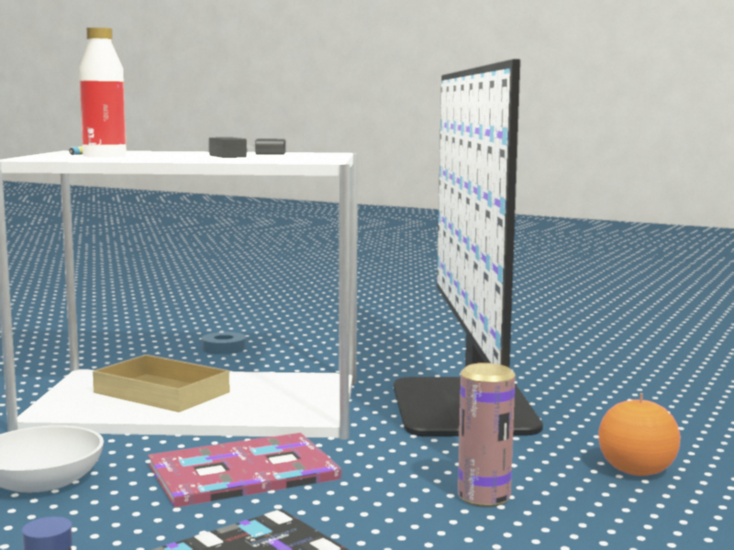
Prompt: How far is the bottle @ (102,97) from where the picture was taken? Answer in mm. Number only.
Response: 1129

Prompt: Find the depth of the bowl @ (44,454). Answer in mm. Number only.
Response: 1023

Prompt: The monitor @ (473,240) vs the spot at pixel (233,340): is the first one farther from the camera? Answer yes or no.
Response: no

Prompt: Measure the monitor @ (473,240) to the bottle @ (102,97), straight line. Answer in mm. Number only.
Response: 477

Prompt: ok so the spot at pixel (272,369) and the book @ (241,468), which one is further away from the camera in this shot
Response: spot at pixel (272,369)

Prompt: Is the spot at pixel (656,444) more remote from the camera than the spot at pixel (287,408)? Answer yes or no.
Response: no

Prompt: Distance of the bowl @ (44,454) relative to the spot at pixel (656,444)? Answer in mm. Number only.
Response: 653

